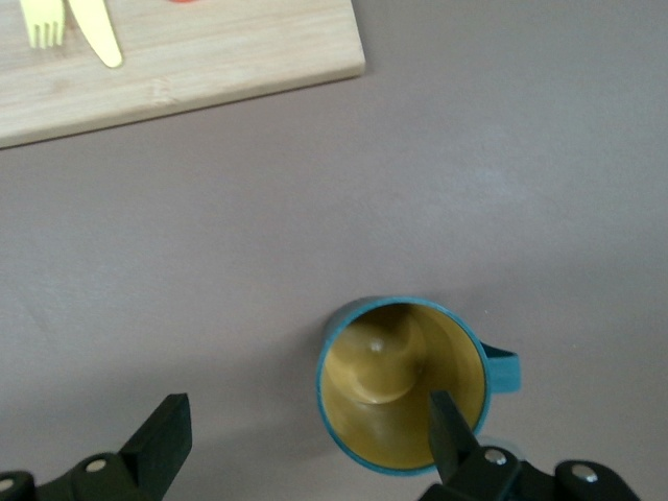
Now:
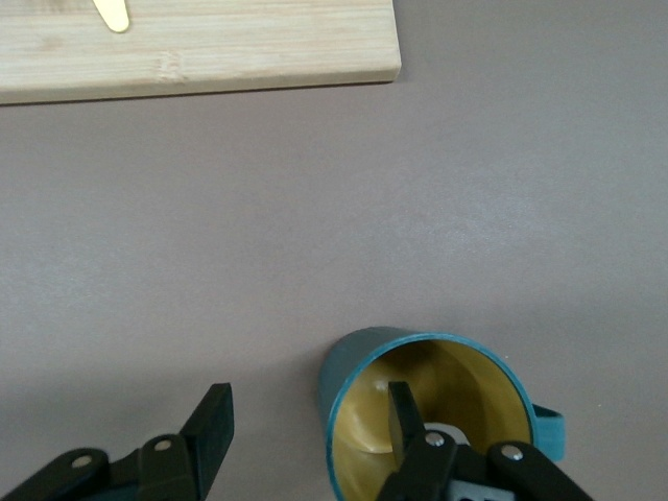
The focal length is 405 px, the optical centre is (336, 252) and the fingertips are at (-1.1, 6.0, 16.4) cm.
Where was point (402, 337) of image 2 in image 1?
[370, 303]
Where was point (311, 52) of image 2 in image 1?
[282, 61]
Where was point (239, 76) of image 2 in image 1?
[222, 91]
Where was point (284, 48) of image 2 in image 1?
[258, 60]
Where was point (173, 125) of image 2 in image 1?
[172, 141]
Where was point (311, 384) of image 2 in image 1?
[316, 351]
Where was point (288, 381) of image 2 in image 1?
[296, 350]
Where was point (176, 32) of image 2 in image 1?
[163, 60]
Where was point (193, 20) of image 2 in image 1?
[176, 47]
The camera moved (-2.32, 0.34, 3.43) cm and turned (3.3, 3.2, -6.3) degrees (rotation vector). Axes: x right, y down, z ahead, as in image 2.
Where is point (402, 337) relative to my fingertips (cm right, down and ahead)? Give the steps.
In image 1: (370, 303)
Lens distortion: small
With the camera's turn undone = (370, 303) rotated by (-3.3, -3.2, 6.3) degrees = (340, 329)
Parallax in x = 340 - 402 = -62 px
Pixels from centre = 340 - 336 = 4 px
Depth = (focal length * move right - pixels from centre * move ahead) / parallax = (405 * (-2.32) - 4 * 3.43) / (-62) = (-939.6 - 13.72) / (-62) = -953.32 / (-62) = 15.4 cm
Right of the camera = (x - centre x) * depth / focal length = (402 - 336) * 15.4 / 405 = 2.5 cm
Down from the camera = (y - centre y) * depth / focal length = (337 - 252) * 15.4 / 405 = 3.2 cm
Offset = (right, down, depth) - fingertips = (2.5, 3.2, 15.4) - (-1.1, 6.0, 16.4) = (3.6, -2.8, -1.0) cm
Between the fingers? no
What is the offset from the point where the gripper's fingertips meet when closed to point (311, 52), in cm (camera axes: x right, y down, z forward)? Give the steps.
In image 1: (282, 61)
Lens distortion: small
With the camera's turn undone = (282, 61) rotated by (-3.3, -3.2, 6.3) degrees = (280, 82)
Parallax in x = 280 - 311 = -31 px
Pixels from centre = 280 - 336 = -56 px
Depth = (focal length * move right - pixels from centre * move ahead) / parallax = (405 * (-2.32) - (-56) * 3.43) / (-31) = (-939.6 - (-192.08)) / (-31) = -747.52 / (-31) = 24.1 cm
Right of the camera = (x - centre x) * depth / focal length = (311 - 336) * 24.1 / 405 = -1.5 cm
Down from the camera = (y - centre y) * depth / focal length = (52 - 252) * 24.1 / 405 = -11.9 cm
Offset = (right, down, depth) - fingertips = (-1.5, -11.9, 24.1) - (-1.1, 6.0, 16.4) = (-0.4, -17.9, 7.7) cm
Between the fingers? no
